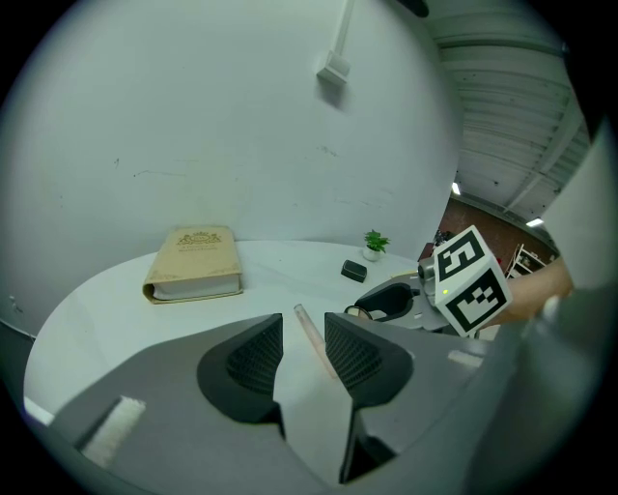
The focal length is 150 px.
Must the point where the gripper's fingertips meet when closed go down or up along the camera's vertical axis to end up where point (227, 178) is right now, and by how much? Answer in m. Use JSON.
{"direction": "up", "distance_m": 0.226}

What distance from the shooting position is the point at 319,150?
0.403m

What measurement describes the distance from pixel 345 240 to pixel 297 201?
30.5cm

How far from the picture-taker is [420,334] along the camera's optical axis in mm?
44

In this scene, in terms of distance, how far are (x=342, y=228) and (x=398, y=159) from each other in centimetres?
46.8

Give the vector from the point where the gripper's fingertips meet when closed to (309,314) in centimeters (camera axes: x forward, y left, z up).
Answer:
(12.9, 0.1, -6.7)

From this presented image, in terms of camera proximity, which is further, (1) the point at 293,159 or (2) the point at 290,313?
(1) the point at 293,159

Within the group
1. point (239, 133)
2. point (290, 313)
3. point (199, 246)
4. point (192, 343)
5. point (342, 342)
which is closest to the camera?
point (192, 343)

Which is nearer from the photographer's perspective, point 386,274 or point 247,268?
point 247,268

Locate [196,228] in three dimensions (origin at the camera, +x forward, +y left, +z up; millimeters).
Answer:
(324, 282, 44)

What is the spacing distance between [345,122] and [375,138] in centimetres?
16.8

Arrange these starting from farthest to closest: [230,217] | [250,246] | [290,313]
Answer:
[250,246] → [230,217] → [290,313]

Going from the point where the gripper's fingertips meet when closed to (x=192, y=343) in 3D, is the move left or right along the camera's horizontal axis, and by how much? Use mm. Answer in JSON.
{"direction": "left", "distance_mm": 56}

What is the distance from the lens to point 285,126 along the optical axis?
1.069 feet

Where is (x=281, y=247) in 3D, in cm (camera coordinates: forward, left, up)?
(44.1, 7.4, -0.7)

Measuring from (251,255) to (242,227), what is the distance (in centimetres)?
10.0

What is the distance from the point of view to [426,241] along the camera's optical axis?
4.481 feet

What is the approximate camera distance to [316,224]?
52.9 cm

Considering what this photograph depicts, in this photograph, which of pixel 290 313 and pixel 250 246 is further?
pixel 250 246

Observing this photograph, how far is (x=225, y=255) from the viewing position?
25.5 centimetres

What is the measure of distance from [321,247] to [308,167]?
0.882 feet

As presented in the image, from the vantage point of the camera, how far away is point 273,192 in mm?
405

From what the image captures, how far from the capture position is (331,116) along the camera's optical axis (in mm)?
363

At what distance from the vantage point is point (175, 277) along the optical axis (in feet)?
0.566

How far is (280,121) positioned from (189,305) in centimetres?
46.2

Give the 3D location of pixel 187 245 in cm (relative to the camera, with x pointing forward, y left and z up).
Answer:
(25.4, 24.5, 0.1)

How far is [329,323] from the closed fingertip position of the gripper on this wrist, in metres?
0.022
